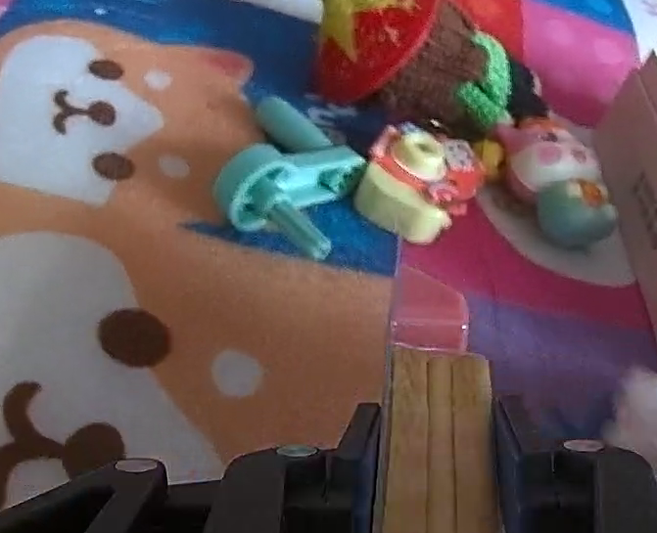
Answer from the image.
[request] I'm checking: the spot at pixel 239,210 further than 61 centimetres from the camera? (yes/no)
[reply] No.
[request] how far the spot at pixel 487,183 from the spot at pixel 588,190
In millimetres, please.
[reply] Roughly 50 millimetres.
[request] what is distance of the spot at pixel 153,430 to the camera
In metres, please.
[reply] Roughly 0.195 metres.
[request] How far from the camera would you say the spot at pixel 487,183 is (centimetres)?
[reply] Roughly 33.3 centimetres.
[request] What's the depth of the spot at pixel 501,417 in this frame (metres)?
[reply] Roughly 0.122 metres.
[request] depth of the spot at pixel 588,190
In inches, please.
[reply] Roughly 11.9 inches.
